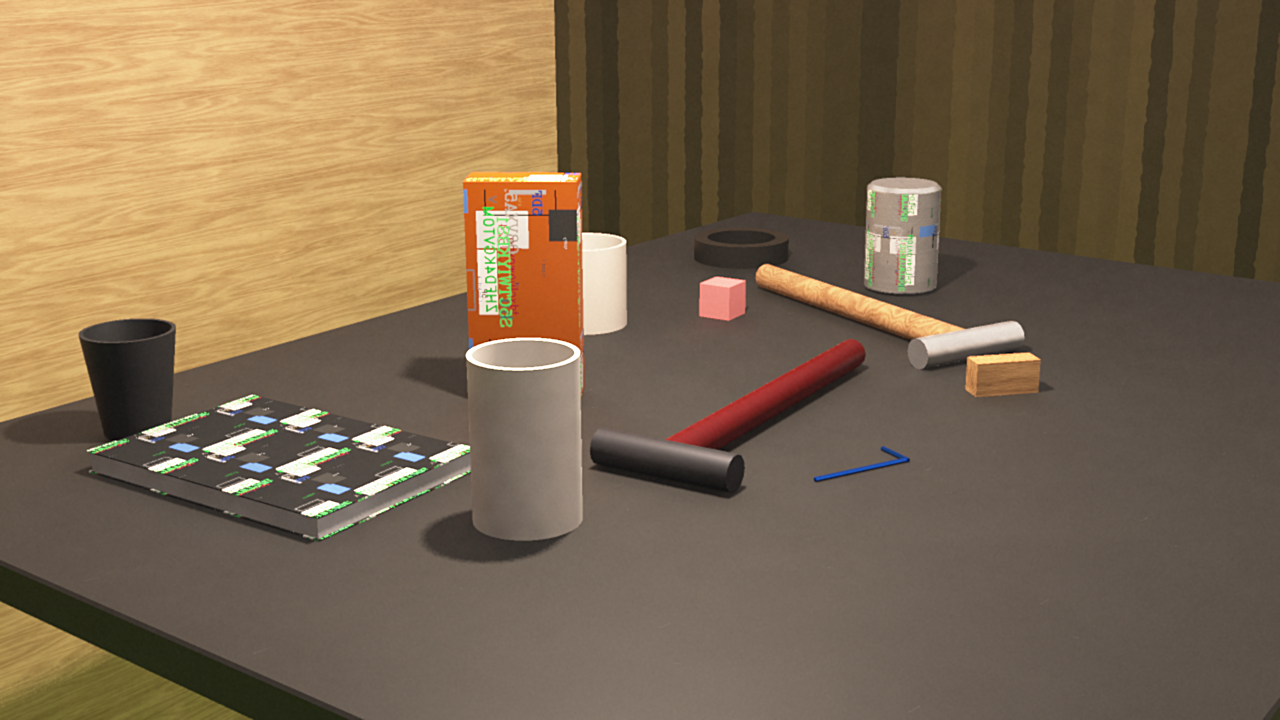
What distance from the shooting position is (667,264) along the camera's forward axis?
5.698 feet

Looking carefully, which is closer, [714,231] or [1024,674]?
[1024,674]

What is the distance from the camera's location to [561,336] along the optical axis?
1.25 m

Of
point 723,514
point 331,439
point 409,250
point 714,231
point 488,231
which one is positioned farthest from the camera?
point 409,250

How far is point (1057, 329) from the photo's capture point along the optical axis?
4.812 ft

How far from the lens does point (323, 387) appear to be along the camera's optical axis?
1.31 m

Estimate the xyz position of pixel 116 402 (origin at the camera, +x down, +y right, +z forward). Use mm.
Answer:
(32, -388, 1164)

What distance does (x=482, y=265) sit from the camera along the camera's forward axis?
123.8 cm

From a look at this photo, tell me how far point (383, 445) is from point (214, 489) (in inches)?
5.03

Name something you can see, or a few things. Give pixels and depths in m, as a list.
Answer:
- can (902, 236): 1.570 m
- box (524, 258): 1.235 m

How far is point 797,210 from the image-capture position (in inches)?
181.93

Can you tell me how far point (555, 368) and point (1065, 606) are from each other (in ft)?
1.09

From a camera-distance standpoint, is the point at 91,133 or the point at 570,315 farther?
the point at 91,133

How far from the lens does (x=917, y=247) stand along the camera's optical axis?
1.57 metres

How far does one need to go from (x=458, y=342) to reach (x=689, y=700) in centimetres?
69.7

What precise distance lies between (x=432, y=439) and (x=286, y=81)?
2.720 feet

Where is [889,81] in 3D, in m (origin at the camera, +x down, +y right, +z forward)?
(-0.786, 0.704, 4.431)

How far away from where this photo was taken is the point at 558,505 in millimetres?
993
